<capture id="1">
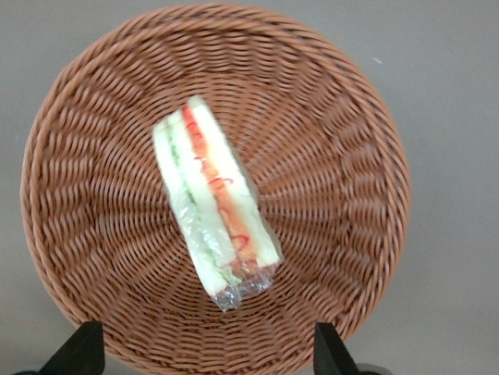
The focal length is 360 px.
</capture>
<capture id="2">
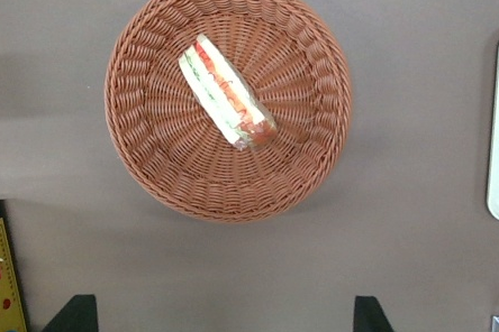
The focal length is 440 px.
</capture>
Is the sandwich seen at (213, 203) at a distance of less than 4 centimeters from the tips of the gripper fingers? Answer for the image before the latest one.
No
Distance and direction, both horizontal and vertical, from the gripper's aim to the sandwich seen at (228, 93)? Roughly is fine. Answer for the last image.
Left by 2 centimeters, then up by 7 centimeters
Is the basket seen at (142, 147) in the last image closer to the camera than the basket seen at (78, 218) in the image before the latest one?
No
